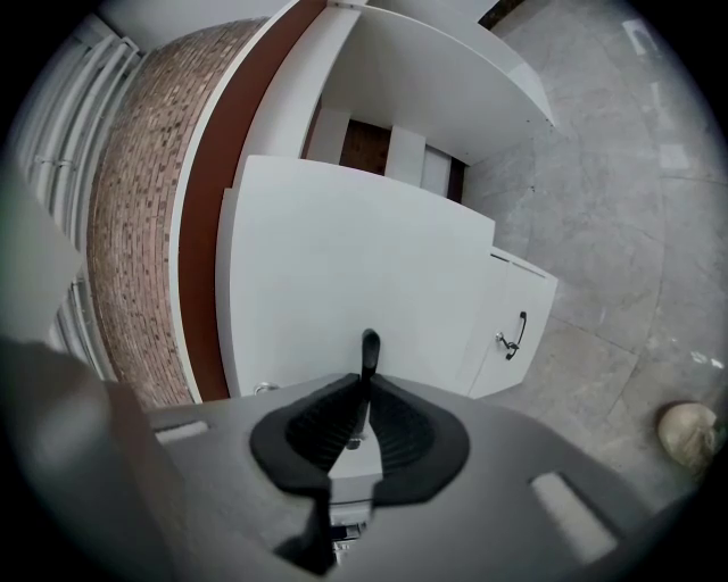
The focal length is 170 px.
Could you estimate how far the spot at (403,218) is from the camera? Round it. That's 10 cm.
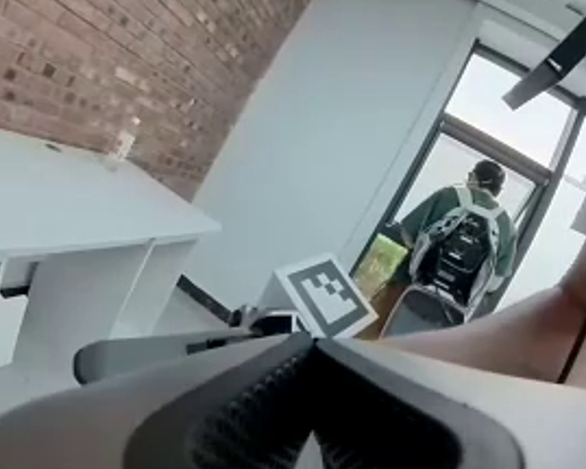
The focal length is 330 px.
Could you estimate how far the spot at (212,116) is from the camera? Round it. That's 188 cm.
